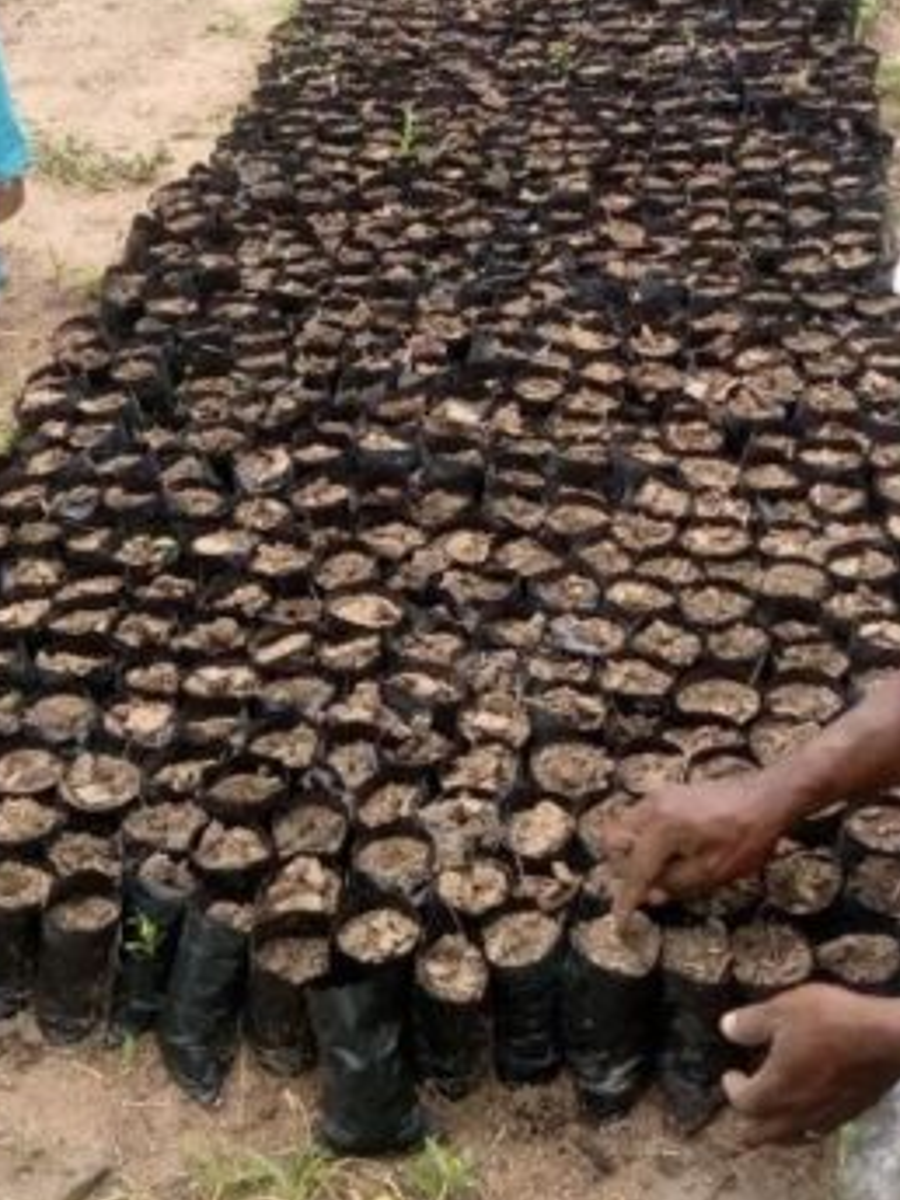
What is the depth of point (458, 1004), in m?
2.201
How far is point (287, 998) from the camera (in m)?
2.252
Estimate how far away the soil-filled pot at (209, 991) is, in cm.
225.6
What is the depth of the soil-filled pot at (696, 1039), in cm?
216.4
